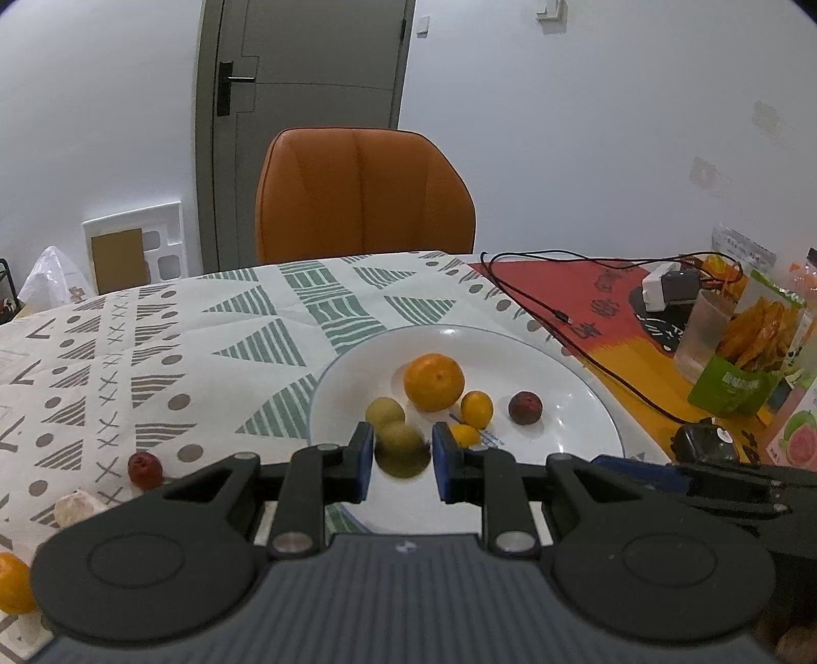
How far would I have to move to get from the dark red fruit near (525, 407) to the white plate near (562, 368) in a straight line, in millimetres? ~49 mm.
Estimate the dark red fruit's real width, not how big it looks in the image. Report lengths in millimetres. ~27 mm.
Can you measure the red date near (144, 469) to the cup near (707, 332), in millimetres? ~533 mm.
